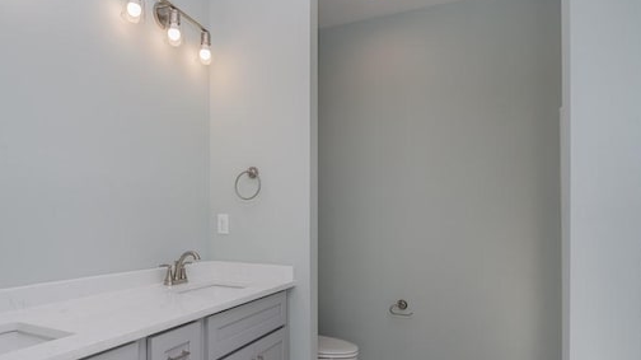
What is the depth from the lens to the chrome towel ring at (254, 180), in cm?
217.2
